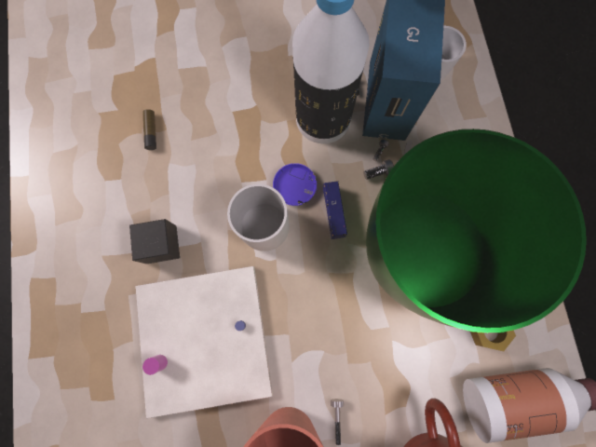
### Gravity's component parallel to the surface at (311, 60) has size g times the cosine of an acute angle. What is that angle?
about 27°

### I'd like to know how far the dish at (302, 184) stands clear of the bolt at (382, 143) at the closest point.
about 7.5 cm

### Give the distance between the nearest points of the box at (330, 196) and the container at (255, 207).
about 4.7 cm

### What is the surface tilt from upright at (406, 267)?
about 90°

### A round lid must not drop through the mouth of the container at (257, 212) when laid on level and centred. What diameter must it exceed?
about 5.6 cm

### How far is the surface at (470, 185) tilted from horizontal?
about 82°

